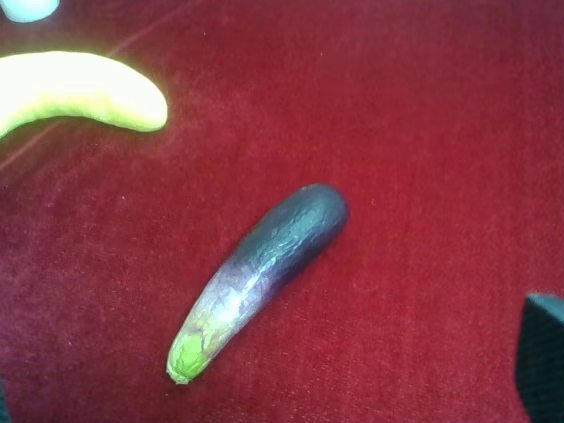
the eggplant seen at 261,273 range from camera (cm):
36
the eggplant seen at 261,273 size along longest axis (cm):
15
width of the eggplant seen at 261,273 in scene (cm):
4
